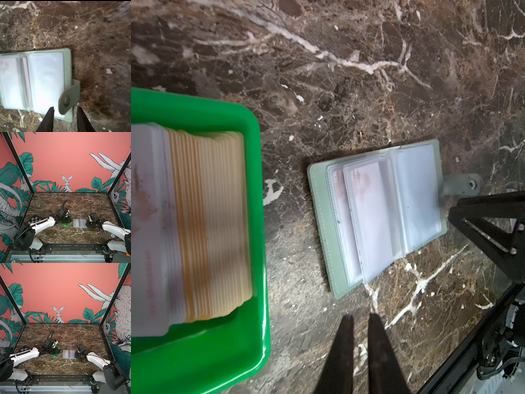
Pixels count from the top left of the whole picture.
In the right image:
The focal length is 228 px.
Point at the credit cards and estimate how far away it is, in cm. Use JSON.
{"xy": [146, 229], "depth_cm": 10.0}
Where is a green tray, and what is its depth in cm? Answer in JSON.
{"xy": [254, 197], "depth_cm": 12.1}
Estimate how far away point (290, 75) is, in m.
0.168
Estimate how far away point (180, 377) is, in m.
0.115
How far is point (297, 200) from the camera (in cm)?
17.5
